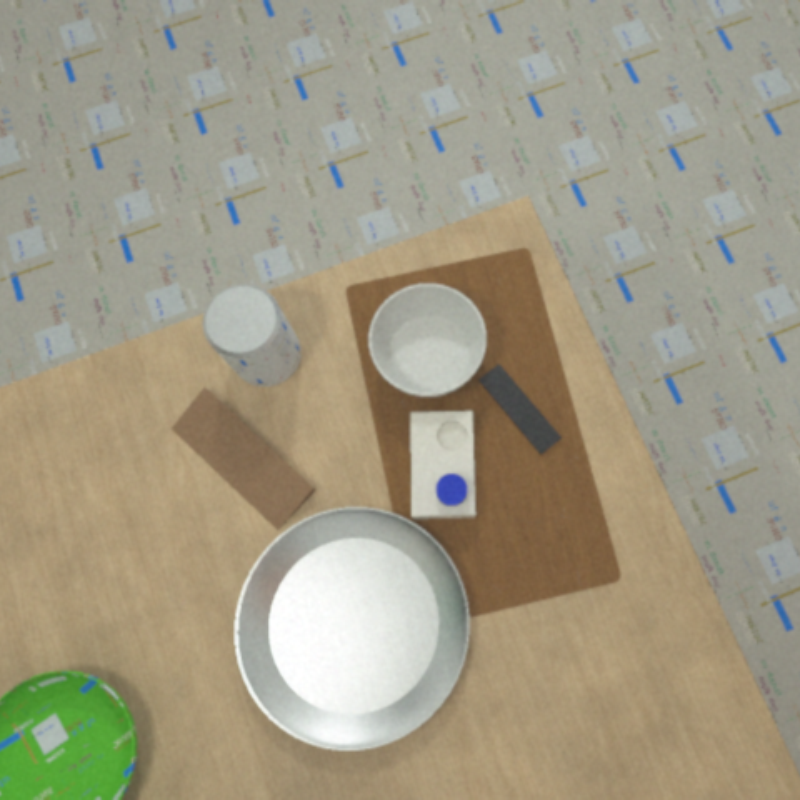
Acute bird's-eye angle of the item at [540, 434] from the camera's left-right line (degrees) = 53
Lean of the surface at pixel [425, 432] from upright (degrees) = 90
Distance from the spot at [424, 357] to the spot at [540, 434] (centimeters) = 15
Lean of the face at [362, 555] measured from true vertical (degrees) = 90
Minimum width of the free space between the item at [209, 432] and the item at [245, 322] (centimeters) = 3
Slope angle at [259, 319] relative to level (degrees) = 0
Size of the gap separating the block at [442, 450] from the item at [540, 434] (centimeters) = 3
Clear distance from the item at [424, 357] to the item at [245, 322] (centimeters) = 8
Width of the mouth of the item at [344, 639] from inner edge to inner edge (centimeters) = 22
